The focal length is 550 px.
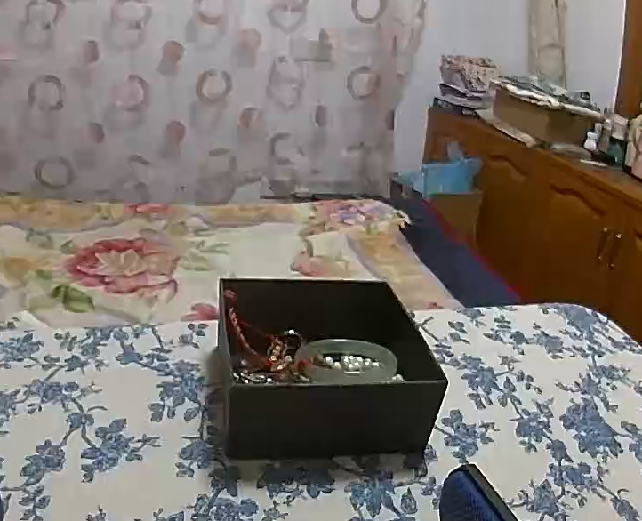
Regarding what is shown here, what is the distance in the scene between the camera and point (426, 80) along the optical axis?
2.347 meters

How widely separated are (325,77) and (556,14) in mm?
1032

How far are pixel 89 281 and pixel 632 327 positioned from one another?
1.435 metres

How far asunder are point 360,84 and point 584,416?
201.5 cm

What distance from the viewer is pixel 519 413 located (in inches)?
14.79

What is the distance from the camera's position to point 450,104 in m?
2.318

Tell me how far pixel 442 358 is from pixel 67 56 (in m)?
1.909

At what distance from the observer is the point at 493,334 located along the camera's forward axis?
0.480 meters

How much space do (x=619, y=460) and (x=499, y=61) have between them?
7.846 ft

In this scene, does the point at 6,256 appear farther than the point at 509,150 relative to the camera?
No

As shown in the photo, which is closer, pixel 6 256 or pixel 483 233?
pixel 6 256

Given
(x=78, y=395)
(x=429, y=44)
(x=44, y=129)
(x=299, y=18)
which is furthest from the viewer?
(x=429, y=44)

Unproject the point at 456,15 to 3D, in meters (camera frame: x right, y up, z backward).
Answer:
(0.643, 1.101, -2.248)

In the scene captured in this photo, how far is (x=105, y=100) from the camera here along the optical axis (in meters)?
1.918

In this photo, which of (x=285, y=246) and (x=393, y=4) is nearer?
(x=285, y=246)

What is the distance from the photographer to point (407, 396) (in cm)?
30.4

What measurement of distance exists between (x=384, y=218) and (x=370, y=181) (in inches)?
34.71

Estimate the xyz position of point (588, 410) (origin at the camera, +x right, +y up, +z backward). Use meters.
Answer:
(0.217, -0.111, -0.388)

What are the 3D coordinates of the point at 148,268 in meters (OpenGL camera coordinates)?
(-0.371, -0.015, -1.140)

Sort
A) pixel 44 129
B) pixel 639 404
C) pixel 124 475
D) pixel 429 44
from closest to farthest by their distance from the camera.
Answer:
pixel 124 475
pixel 639 404
pixel 44 129
pixel 429 44

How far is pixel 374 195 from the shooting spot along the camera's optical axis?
2.412 meters

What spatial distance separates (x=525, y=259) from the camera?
6.060 feet

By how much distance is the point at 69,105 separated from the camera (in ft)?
6.143
